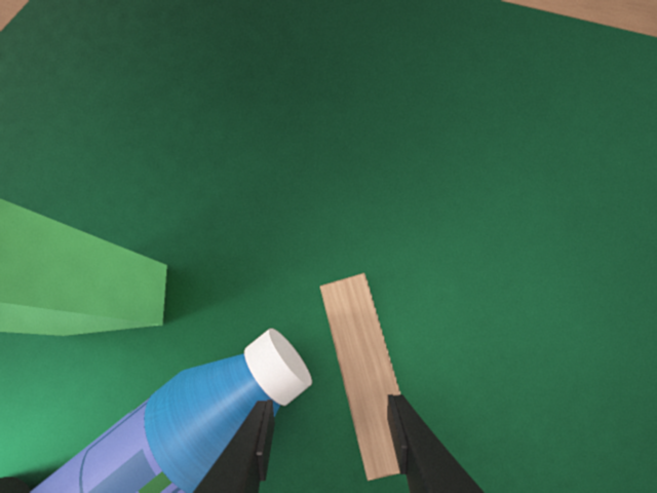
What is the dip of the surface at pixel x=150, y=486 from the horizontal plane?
about 21°
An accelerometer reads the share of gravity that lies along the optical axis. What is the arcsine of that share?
about 69°
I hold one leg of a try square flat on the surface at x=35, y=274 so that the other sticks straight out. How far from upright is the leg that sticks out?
about 90°
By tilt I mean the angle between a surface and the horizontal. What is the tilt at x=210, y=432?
about 30°
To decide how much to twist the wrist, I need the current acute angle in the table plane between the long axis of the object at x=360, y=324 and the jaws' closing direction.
about 78°
